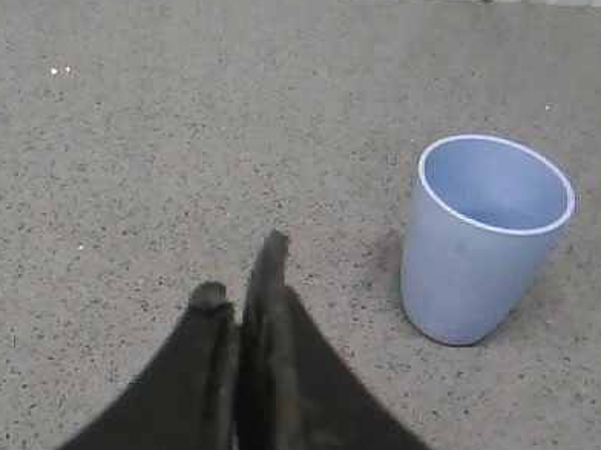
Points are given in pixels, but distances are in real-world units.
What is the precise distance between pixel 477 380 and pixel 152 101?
325mm

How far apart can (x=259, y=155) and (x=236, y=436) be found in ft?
1.525

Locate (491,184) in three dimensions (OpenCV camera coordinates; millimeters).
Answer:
(109, -24, 439)

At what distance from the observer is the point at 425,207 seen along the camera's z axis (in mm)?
390

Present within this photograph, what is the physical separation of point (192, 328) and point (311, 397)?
26 mm

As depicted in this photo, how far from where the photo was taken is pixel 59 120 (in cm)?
56.0

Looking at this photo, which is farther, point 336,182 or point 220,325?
point 336,182

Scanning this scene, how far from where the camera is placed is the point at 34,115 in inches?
22.08

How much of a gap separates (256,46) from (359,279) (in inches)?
11.27

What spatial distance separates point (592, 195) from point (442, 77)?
0.564 ft

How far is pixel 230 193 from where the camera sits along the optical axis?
1.714ft

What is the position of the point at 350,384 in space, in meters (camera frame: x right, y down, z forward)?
(0.006, 0.018, 0.087)

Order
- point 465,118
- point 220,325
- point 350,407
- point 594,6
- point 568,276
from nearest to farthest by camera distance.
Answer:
point 350,407
point 220,325
point 568,276
point 465,118
point 594,6

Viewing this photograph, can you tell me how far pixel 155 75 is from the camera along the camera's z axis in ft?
2.032

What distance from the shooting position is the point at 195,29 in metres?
0.682

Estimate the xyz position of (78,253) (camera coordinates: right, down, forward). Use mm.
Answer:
(-138, 18, 465)

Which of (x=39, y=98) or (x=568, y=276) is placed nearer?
(x=568, y=276)

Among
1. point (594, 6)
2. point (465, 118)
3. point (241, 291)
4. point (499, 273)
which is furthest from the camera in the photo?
point (594, 6)

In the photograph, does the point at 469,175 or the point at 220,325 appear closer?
the point at 220,325

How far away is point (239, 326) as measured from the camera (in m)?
0.119

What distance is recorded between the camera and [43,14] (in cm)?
67.2

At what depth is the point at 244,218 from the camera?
19.93 inches

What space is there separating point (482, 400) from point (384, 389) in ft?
0.174
